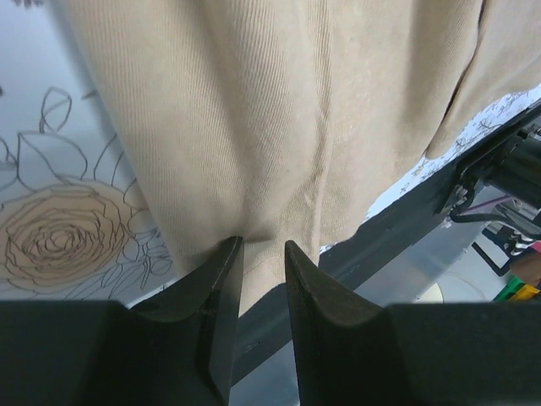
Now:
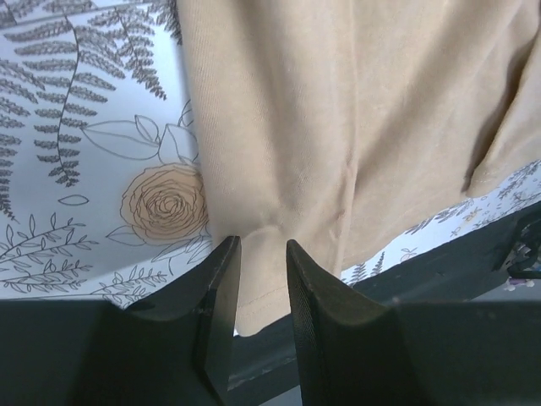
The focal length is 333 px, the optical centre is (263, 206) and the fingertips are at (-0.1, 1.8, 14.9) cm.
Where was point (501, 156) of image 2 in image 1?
[459, 117]
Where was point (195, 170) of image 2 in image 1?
[90, 189]
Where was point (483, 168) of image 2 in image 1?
[443, 132]
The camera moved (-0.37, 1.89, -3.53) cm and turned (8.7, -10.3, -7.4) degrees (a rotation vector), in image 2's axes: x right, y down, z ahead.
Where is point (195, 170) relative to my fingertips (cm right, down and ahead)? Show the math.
Same point in image 1: (90, 189)
Lens distortion: small
With the camera's turn undone = (90, 189) rotated by (-8.7, 10.3, 7.4) degrees = (160, 222)
Disparity in y = 222 - 170 = 52 px
Pixels from centre = 222 - 206 = 16 px
Depth = (focal length · move down - pixels from centre · move ahead) / disparity = (333 · 1.89 - 16 · (-3.53)) / 52 = (629.37 - (-56.48)) / 52 = 685.85 / 52 = 13.2 cm
Right of the camera = (x - centre x) · depth / focal length = (195 - 263) · 13.2 / 333 = -2.7 cm
Down from the camera = (y - centre y) · depth / focal length = (170 - 206) · 13.2 / 333 = -1.4 cm
Offset = (right, down, depth) - fingertips = (-2.7, -1.4, 13.2) - (-0.1, 1.8, 14.9) = (-2.6, -3.2, -1.7) cm
Would closing now pinch that exact spot? no
